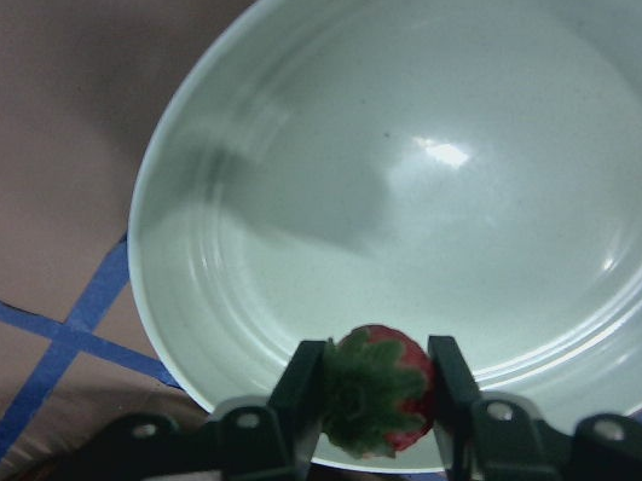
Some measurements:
The surface at (41, 422) is how far from the camera in cm? Round it.
23

How much distance lies between the surface at (324, 474) and the surface at (241, 238), point to point in cm? Round it.
15

The surface at (143, 313) and the surface at (567, 277): which of them is farther from the lens?
surface at (567, 277)

